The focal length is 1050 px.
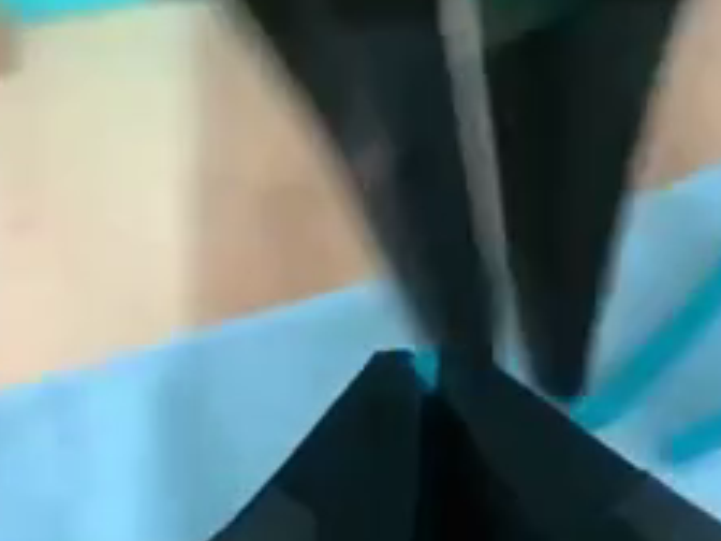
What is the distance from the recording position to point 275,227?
25.1 cm

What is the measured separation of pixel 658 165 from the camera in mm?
253

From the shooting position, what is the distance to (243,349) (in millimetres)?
231

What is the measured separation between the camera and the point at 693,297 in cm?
22.7

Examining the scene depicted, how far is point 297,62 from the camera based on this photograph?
0.143 metres

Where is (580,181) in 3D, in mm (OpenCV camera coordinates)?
(29, -12, 137)

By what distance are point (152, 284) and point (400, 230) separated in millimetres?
125

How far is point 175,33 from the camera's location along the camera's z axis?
0.292 m

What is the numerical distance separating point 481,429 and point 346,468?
14 mm

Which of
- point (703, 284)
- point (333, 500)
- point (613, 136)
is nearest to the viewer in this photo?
point (333, 500)

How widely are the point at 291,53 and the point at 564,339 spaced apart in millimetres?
54

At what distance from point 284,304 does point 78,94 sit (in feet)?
0.305

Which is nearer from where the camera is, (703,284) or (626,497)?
(626,497)

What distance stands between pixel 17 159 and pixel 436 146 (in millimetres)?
174

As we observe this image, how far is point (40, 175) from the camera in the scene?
26.6 centimetres

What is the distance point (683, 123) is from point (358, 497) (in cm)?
20.9

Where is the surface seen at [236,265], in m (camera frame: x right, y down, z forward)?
(-0.029, -0.001, 0.245)

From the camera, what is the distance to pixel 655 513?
0.070m

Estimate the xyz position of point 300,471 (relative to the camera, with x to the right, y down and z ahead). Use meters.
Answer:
(-0.004, 0.014, 0.076)

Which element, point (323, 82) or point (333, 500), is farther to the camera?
point (323, 82)

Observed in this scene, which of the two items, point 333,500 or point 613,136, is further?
point 613,136

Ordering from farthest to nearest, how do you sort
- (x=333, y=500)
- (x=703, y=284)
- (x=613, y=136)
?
(x=703, y=284)
(x=613, y=136)
(x=333, y=500)

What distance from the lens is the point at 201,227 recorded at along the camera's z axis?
252 mm
